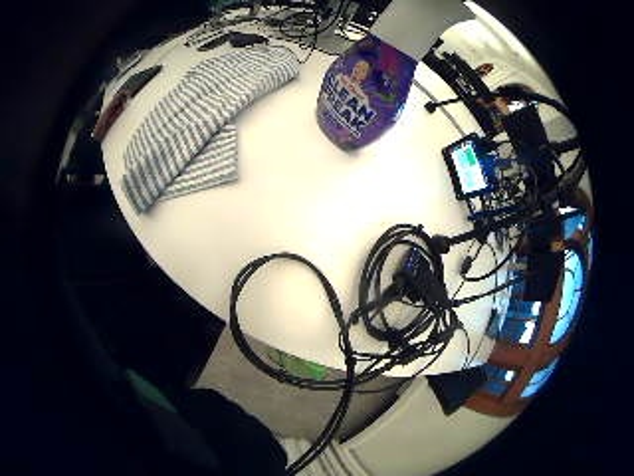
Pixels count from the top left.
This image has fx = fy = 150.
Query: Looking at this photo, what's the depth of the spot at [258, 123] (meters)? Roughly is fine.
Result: 0.18 meters, roughly.
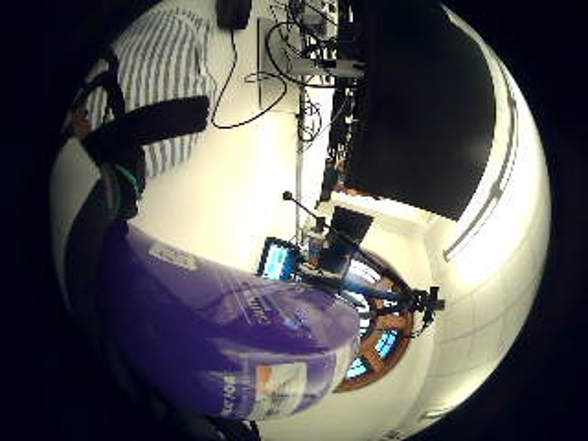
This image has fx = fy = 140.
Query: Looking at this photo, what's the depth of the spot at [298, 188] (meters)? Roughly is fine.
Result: 0.64 meters, roughly.
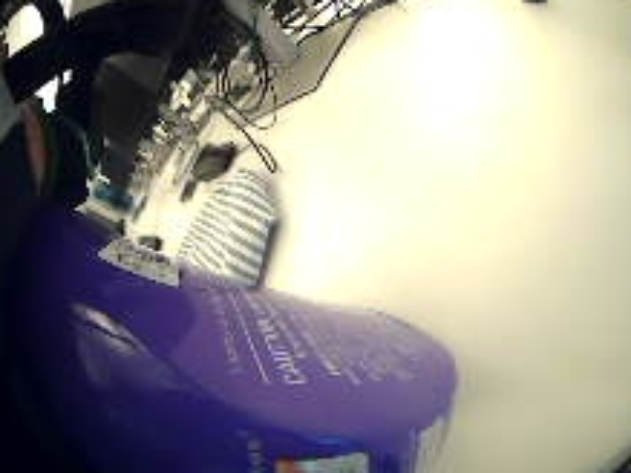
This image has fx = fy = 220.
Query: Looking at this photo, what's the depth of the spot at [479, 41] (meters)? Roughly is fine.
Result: 0.10 meters, roughly.
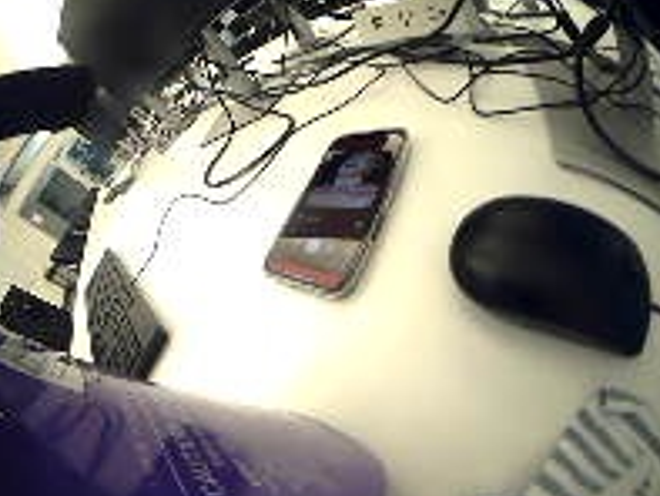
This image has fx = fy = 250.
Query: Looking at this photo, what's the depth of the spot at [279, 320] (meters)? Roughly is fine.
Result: 0.23 meters, roughly.
